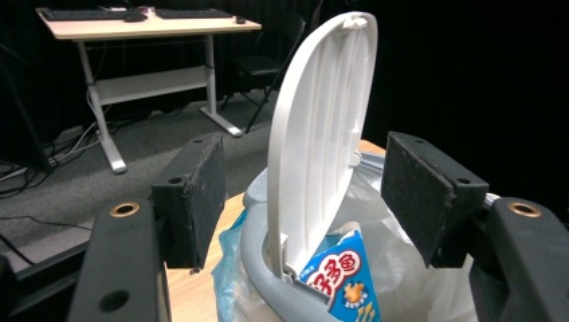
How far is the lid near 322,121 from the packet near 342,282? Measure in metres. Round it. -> about 0.2 meters
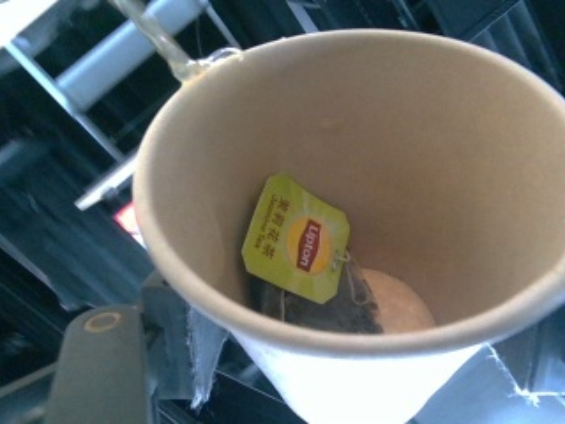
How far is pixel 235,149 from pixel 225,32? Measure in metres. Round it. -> about 2.0 meters
